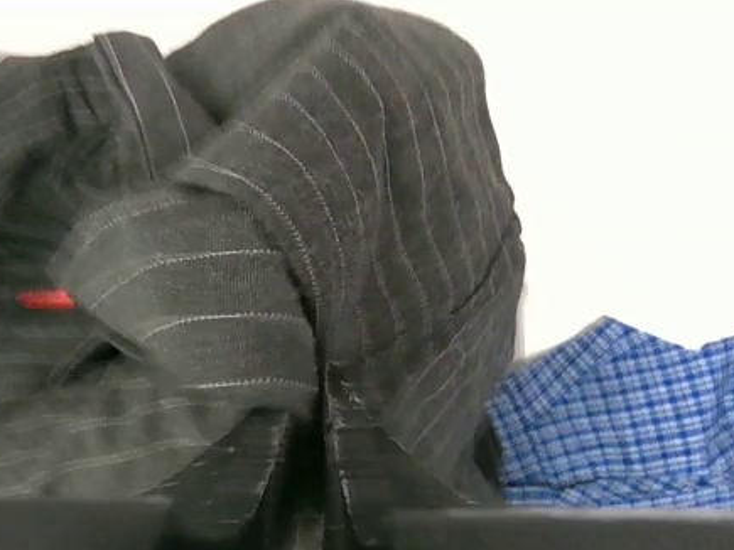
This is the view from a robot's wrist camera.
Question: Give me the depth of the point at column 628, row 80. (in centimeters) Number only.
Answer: 31.4

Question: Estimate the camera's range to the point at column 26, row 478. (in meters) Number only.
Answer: 0.202

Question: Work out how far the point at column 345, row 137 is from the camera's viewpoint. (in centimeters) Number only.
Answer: 15.6

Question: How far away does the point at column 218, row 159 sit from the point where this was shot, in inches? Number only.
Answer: 5.2

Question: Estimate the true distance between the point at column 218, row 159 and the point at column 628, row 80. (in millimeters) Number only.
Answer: 246

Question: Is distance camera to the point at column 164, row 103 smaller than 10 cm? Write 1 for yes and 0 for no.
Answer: 0

